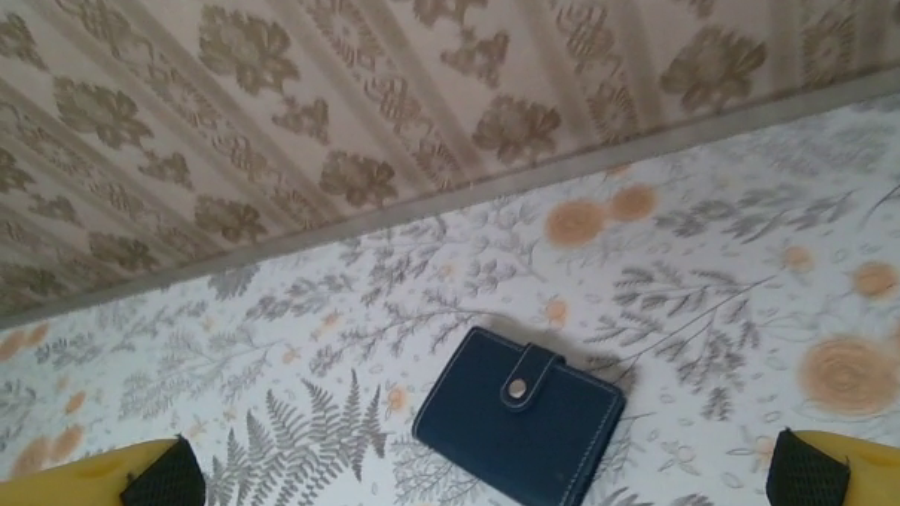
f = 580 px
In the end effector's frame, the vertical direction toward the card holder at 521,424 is down.
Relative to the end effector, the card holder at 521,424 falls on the right.
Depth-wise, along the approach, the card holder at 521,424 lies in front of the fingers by 17.0 centimetres.
